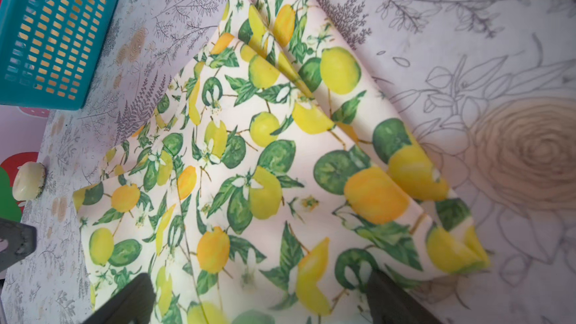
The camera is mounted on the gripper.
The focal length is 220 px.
Prompt: Relative to the gripper, how far over to the left or right is the lemon-print skirt?
Response: Right: 0.8 centimeters.

Prompt: Tool tip moves 6.6 centimeters along its heading. Still short of the lemon-print skirt afterwards? (yes/no)
Response: No.

